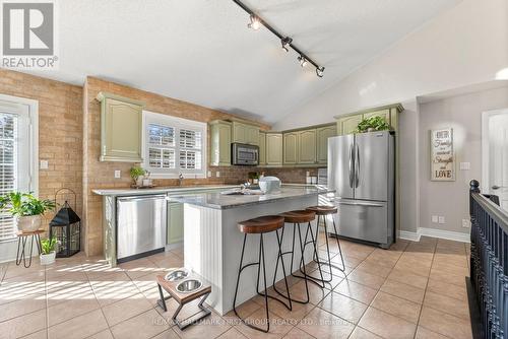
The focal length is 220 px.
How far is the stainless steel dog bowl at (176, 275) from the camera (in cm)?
200.7
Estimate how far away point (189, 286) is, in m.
1.896
